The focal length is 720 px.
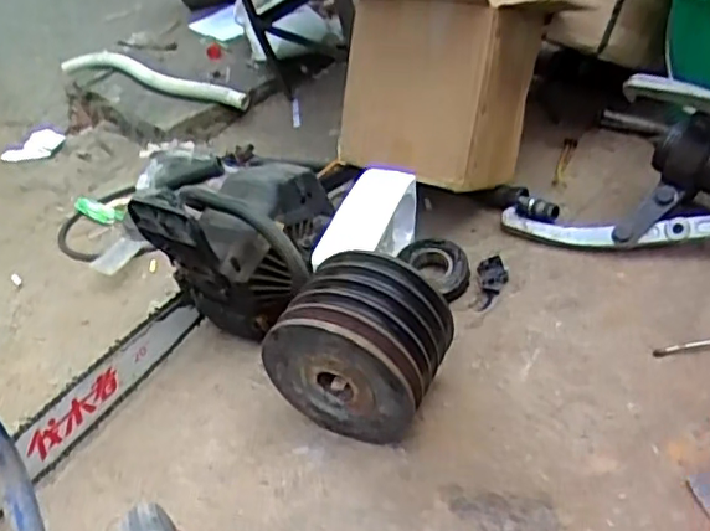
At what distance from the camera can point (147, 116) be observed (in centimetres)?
115.2

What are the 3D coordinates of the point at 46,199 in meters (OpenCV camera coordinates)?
(-0.534, -0.115, 1.239)

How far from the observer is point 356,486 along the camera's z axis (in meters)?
0.869

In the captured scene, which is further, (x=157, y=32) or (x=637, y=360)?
(x=157, y=32)

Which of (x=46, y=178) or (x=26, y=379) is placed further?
(x=46, y=178)

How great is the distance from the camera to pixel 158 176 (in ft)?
3.742

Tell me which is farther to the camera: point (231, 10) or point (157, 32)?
point (157, 32)

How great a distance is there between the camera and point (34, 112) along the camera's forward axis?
1.261m

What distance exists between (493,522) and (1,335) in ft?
2.512

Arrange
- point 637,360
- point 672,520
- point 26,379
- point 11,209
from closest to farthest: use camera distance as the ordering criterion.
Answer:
point 672,520, point 637,360, point 26,379, point 11,209

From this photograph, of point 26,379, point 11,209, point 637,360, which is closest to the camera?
point 637,360

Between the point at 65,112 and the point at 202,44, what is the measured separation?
1.204 ft

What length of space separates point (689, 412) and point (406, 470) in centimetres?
33.2

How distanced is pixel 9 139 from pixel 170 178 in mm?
359

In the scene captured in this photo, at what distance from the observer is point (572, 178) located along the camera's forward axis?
93.7 cm

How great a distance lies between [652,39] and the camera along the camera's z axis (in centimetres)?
92.6

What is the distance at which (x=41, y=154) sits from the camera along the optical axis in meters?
1.254

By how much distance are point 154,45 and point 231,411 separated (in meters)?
0.546

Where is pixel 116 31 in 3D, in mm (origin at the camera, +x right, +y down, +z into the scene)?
(-357, -350, 1071)

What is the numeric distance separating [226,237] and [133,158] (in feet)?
1.240

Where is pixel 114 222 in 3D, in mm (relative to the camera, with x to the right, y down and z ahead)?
(-393, -70, 1172)

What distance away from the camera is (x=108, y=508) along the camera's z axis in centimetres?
89.1

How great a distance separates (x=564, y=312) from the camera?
917 millimetres
